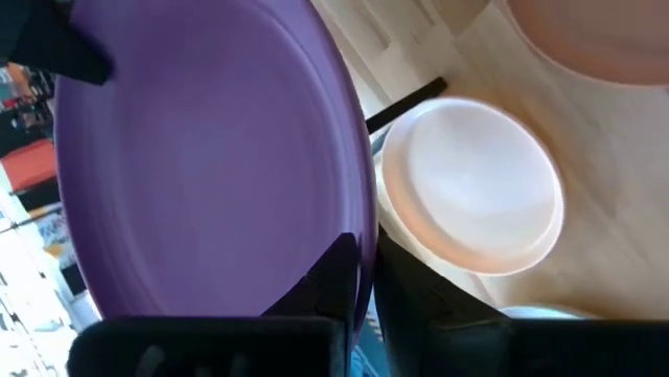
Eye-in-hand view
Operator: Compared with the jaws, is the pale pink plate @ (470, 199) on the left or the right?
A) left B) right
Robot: B) right
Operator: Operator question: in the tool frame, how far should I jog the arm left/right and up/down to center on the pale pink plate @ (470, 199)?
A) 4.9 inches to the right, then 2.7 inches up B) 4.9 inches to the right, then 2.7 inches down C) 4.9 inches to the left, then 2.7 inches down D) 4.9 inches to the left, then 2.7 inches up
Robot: B) 4.9 inches to the right, then 2.7 inches down
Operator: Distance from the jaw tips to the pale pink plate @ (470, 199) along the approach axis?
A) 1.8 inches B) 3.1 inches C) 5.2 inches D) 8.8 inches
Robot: D) 8.8 inches
